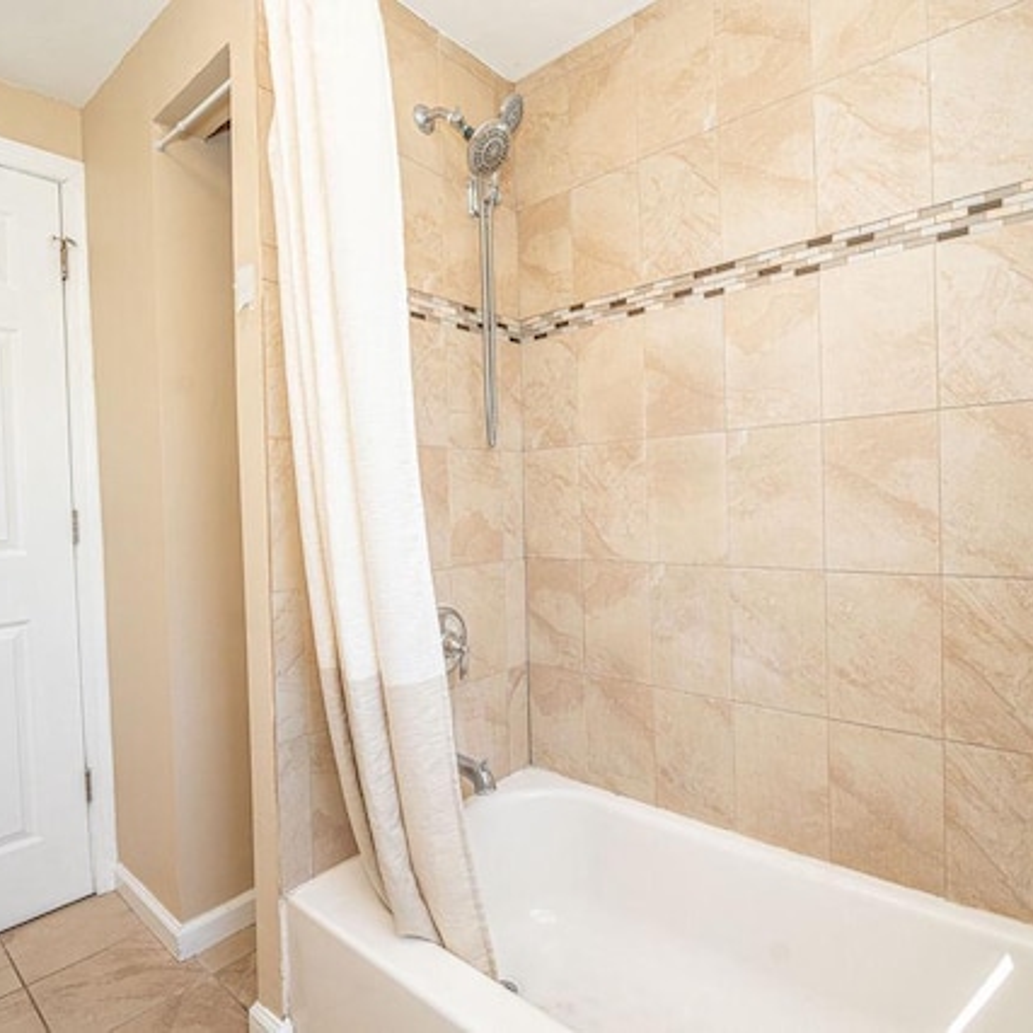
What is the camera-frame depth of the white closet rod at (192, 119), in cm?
142.5
